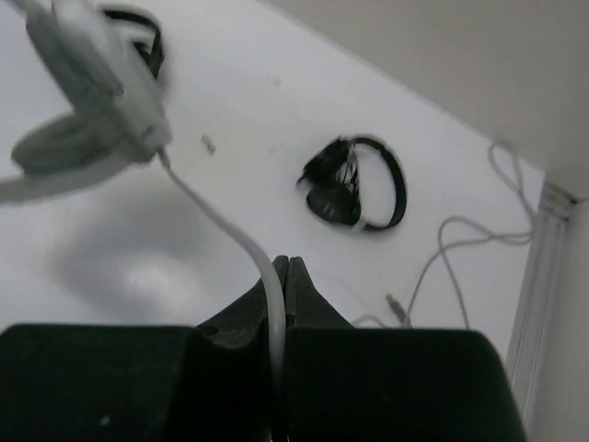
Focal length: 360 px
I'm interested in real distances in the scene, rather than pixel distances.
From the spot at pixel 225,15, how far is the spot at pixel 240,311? about 67.1 cm
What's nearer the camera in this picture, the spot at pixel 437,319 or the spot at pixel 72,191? the spot at pixel 72,191
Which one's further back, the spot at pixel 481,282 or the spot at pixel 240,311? the spot at pixel 481,282
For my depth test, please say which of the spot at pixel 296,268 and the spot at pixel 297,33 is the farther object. the spot at pixel 297,33
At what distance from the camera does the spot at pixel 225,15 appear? about 62.8 cm
